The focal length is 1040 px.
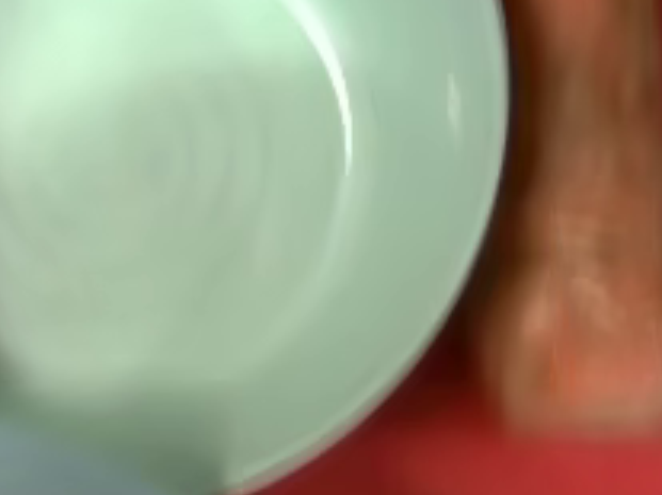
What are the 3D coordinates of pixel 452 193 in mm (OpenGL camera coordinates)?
(17, 8, -158)

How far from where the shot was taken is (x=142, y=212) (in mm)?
189

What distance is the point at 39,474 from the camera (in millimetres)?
114

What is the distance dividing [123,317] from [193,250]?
1.8 centimetres

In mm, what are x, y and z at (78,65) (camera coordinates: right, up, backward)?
(-46, 33, -188)

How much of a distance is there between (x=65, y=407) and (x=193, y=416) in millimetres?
25

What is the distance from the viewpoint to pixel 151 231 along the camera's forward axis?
0.622 feet

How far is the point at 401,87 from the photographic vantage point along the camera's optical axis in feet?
0.574

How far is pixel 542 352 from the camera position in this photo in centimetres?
16.4

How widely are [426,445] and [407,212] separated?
50 mm

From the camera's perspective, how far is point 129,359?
0.616 ft

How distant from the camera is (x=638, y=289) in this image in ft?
0.539

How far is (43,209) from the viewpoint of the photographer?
7.44 inches

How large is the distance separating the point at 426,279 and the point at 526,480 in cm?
6.1

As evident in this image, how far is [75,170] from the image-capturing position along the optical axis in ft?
0.620

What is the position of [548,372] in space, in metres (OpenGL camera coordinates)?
(0.032, -0.019, -0.165)

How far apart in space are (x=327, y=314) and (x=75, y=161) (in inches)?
2.17

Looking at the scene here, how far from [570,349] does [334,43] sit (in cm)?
6.7
